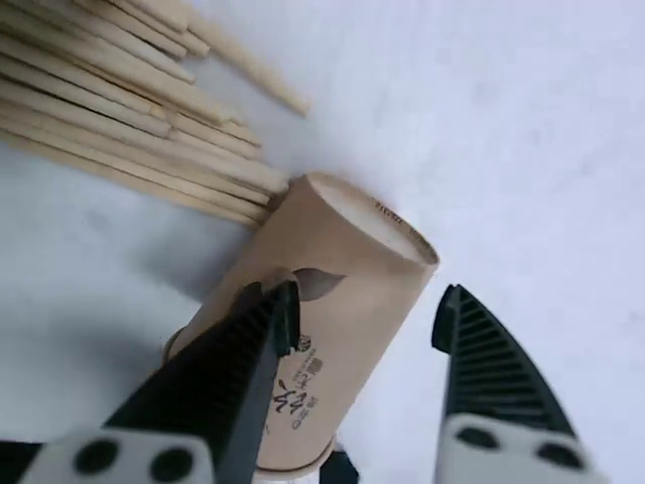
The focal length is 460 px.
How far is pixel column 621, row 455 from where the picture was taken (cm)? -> 24.3 centimetres
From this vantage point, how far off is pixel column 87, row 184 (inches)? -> 7.1 inches
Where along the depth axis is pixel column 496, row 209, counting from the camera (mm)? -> 176 millimetres
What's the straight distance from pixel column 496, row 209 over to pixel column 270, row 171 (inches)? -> 3.4 inches
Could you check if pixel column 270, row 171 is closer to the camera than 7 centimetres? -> no
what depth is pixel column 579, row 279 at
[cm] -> 18.9 centimetres
